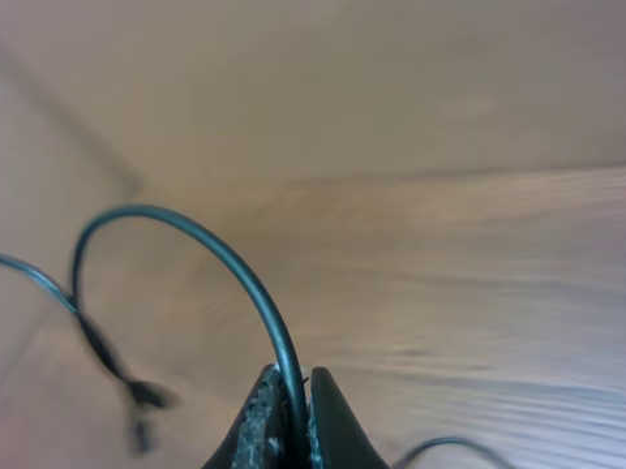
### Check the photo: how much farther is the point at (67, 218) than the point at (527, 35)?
0.567 metres

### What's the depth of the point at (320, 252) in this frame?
0.623 metres

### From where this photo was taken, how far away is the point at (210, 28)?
0.542 metres

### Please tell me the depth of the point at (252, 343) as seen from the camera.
0.581 metres

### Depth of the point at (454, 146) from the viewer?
0.550 metres

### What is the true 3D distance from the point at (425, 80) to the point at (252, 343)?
0.401 metres

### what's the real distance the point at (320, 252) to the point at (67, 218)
0.675 metres

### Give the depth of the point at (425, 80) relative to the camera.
0.482 metres

